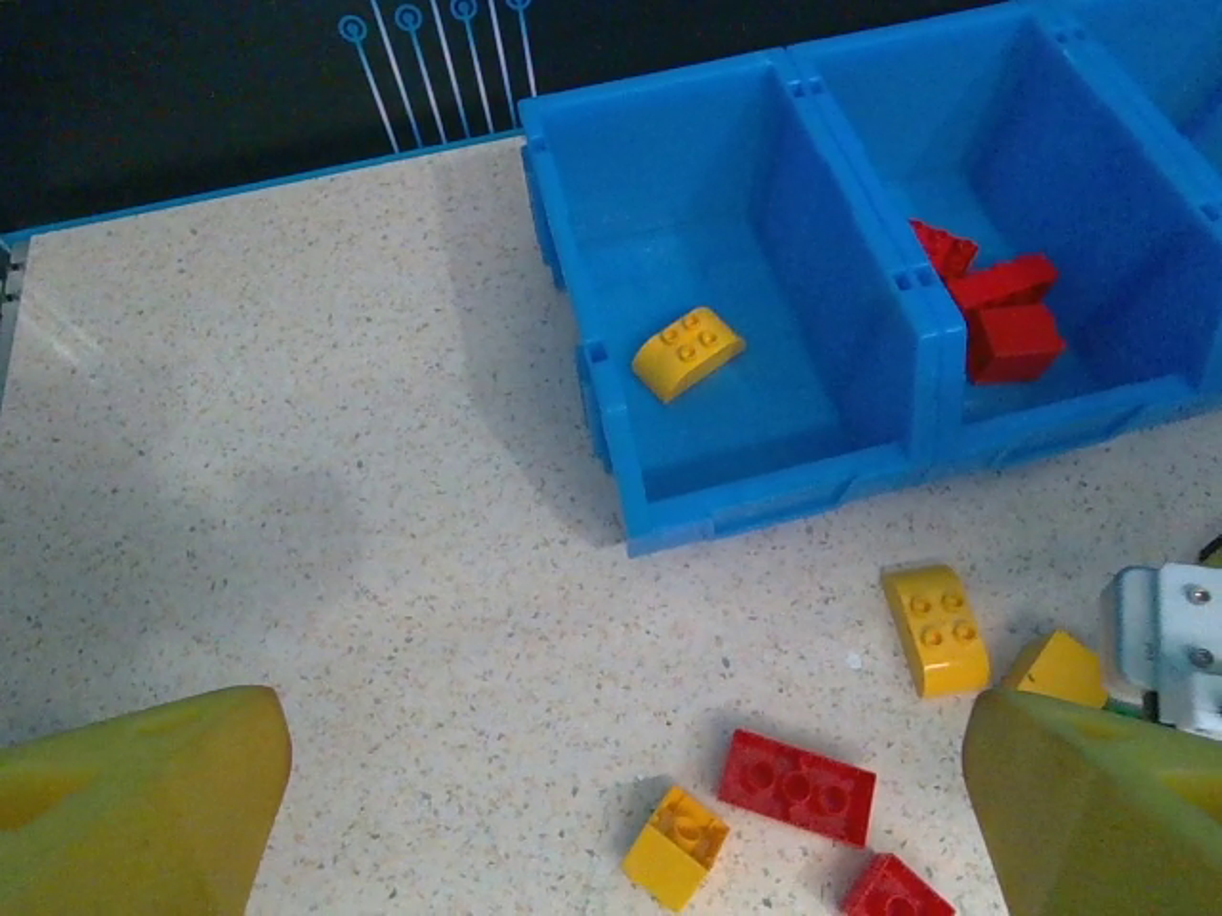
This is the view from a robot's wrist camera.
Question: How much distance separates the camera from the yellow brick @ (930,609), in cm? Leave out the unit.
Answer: 35.9

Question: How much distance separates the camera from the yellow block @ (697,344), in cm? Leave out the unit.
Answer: 43.2

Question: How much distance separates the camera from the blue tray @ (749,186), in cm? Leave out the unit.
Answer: 46.8

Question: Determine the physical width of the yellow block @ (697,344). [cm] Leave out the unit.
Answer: 3.6

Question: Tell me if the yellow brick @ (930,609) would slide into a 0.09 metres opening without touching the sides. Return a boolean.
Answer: True

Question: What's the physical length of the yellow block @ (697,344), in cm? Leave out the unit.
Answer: 6.0

